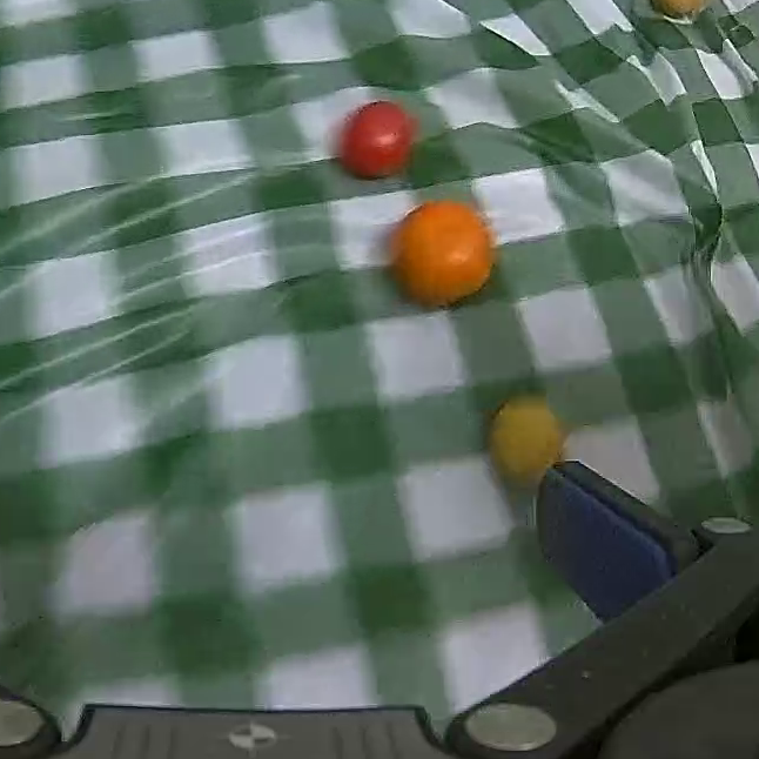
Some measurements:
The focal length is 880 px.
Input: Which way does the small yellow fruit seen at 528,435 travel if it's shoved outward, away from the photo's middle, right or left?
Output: right
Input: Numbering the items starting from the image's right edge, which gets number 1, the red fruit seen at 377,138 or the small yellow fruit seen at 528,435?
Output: the small yellow fruit
